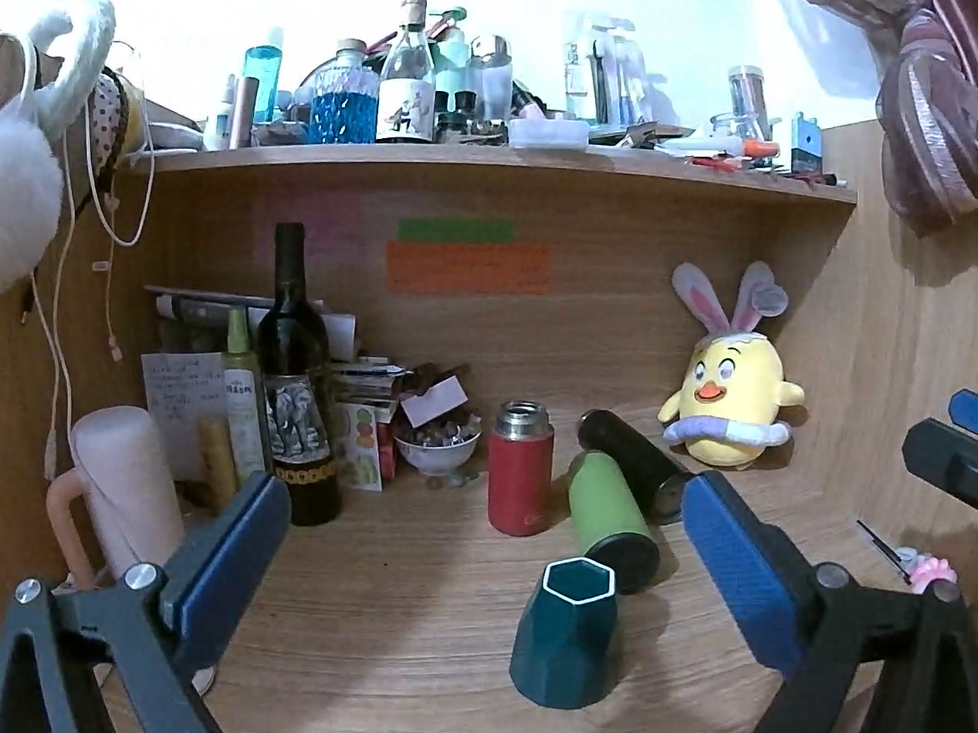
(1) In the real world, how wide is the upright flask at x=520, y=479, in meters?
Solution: The upright flask at x=520, y=479: about 0.059 m.
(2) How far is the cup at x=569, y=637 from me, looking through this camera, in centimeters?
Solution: Its depth is about 22.5 cm.
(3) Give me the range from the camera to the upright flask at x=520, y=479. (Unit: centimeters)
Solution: 41.7 cm or so.
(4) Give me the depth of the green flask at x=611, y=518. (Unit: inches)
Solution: Maybe 14.0 in.
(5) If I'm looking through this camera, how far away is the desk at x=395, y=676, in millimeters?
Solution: Approximately 254 mm.
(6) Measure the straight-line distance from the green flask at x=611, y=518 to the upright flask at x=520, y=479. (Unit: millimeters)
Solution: It comes to 95 mm.
